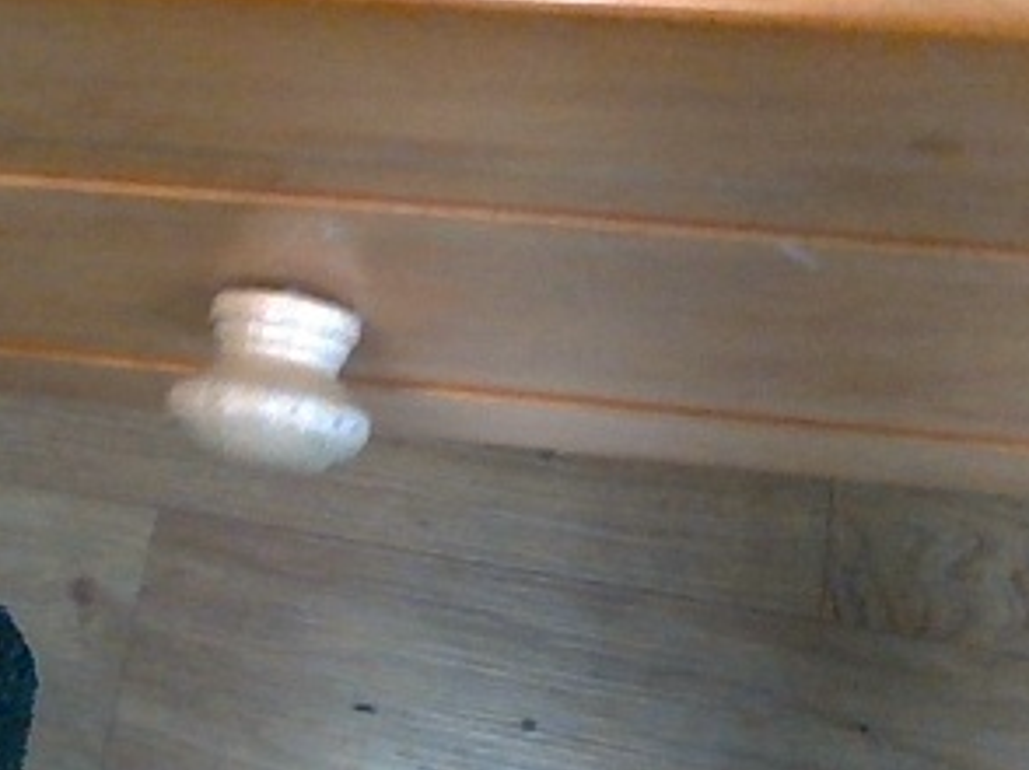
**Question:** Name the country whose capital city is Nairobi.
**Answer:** Nairobi is the capital of Kenya.

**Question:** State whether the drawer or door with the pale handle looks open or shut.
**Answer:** I can't tell for sure, because only part of the wooden front is in view.

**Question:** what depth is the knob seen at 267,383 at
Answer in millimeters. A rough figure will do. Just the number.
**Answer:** 166

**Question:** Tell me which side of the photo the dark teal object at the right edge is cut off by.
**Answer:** It's at the left edge, not the right.

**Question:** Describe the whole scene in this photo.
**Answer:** A pale, rounded knob sticks out from the front of a piece of wooden furniture, seen from above. Below it is a wood-look floor with plank lines and a few small dark marks. Part of a dark teal object shows at the lower left edge.

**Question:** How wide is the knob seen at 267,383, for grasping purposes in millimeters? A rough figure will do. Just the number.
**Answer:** 19

